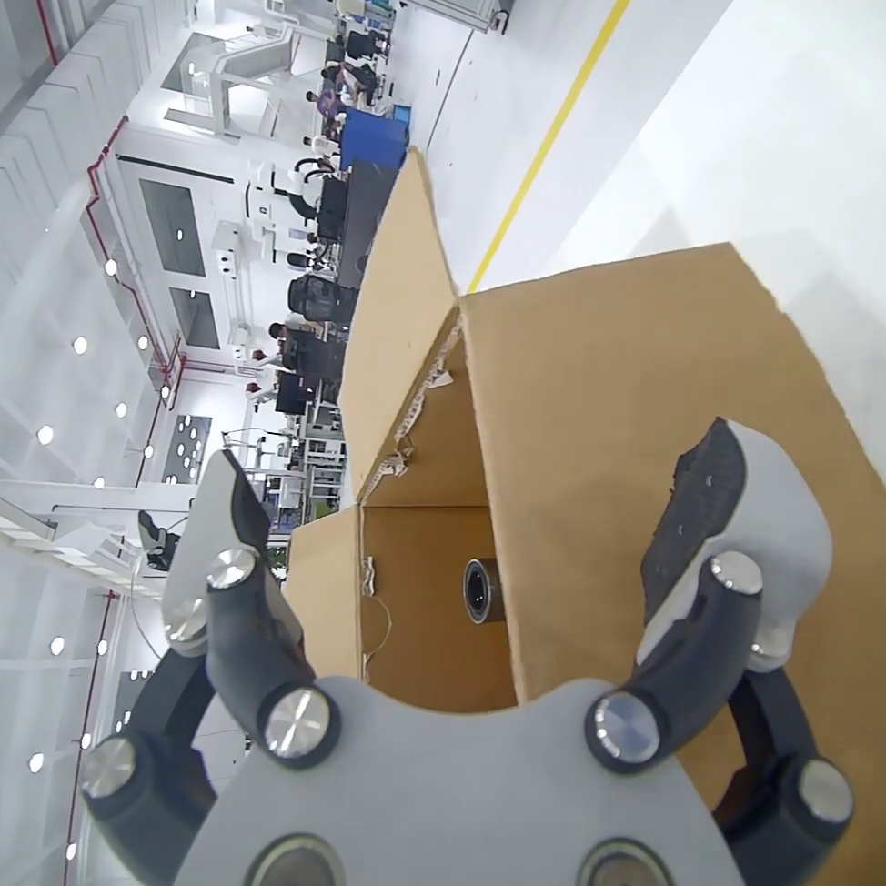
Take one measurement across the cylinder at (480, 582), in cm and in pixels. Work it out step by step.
Physical size ≈ 4.8 cm
Edges: (478, 559), (486, 622)
Size in pixels = sqrt((486 - 478)^2 + (622 - 559)^2) = 64 px
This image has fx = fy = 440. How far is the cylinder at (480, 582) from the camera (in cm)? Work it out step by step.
Distance = focal length * physical size / size in pixels = 440 * 4.8 / 64 = 33.0 cm
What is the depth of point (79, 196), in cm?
497.4
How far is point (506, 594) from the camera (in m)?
0.139
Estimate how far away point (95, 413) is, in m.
5.997
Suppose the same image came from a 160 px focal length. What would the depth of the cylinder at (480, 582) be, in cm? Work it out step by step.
Distance = focal length * physical size / size in pixels = 160 * 4.8 / 64 = 12.0 cm
